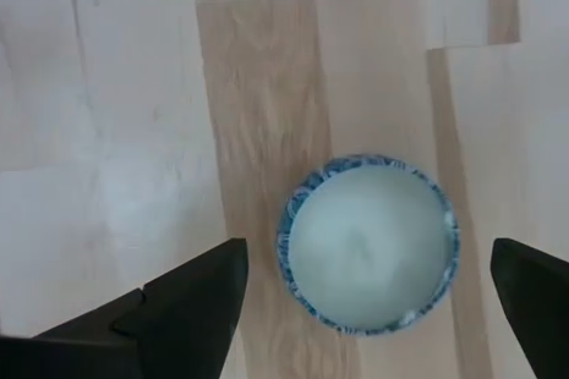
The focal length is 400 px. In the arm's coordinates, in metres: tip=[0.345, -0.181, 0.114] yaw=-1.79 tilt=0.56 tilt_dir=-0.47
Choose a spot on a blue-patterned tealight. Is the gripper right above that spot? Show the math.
Blue-patterned tealight: at (368, 242)
Spot straight below the gripper: (357, 261)
Gap right in the picture ≈ 0.004 m
Gap up in the picture ≈ 0.006 m
Picture right, in the arm's axes = (cos(yaw), sin(yaw)) = (cos(-1.79), sin(-1.79)) = (-0.217, -0.976)
Picture up, in the arm's axes = (-sin(yaw), cos(yaw)) = (0.976, -0.217)
Move = gap right × picture right + gap up × picture up = 0.004 × (-0.217, -0.976) + 0.006 × (0.976, -0.217) = (0.005, -0.005) m
Goal = tip + move = (0.345, -0.181) + (0.005, -0.005) = (0.350, -0.186) m
Distance to move = √(0.005² + (-0.005)²) = 0.007 m
Lined up (within 0.02 m)? 0.007 < 0.02, so yes
